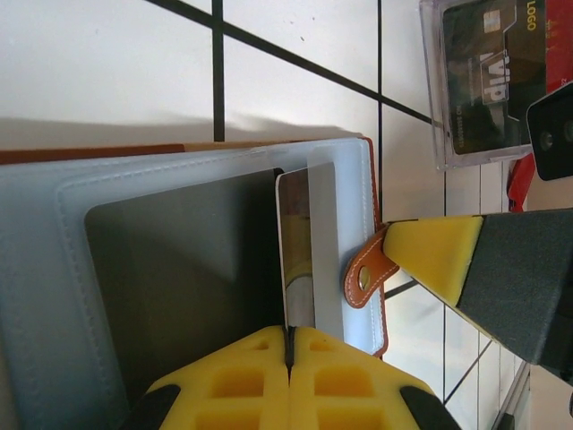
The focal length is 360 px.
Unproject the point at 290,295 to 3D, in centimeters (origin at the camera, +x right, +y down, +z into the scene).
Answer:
(0.2, 2.5, 11.3)

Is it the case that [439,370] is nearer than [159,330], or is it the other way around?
[159,330]

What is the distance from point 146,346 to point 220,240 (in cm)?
3.2

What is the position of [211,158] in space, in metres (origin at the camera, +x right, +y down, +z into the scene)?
(-0.019, -0.016, 0.094)

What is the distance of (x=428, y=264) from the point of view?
0.140m

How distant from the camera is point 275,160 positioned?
11.2cm

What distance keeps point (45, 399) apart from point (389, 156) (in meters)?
0.168

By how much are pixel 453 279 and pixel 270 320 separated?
71 mm

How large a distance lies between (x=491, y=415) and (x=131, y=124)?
1.509ft

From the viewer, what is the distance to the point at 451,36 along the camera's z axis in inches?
8.57

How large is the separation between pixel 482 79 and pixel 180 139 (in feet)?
0.680

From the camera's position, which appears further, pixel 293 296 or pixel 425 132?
pixel 425 132

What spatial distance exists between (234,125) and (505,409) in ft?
1.708

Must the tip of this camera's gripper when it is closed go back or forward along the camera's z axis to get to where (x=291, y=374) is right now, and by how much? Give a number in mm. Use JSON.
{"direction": "back", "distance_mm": 25}

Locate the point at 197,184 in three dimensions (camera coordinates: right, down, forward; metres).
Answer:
(-0.023, -0.008, 0.091)

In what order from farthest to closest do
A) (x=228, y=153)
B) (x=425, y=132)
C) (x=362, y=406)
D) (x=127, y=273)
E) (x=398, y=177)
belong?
(x=425, y=132) > (x=398, y=177) > (x=228, y=153) > (x=127, y=273) > (x=362, y=406)

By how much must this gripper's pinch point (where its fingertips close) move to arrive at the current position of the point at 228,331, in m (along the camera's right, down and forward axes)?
(-0.017, -0.002, 0.005)

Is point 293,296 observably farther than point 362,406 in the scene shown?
Yes

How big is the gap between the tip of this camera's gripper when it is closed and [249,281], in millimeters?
22

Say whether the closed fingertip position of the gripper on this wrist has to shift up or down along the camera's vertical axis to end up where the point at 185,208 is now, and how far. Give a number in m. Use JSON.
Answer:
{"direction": "up", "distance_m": 0.036}

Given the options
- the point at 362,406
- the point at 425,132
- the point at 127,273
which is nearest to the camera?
the point at 362,406

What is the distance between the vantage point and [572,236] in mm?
123

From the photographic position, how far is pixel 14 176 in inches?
2.43

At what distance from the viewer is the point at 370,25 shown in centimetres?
16.6

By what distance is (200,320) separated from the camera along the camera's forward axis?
92 mm

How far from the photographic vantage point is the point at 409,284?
206mm

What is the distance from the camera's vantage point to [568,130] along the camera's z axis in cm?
17.0
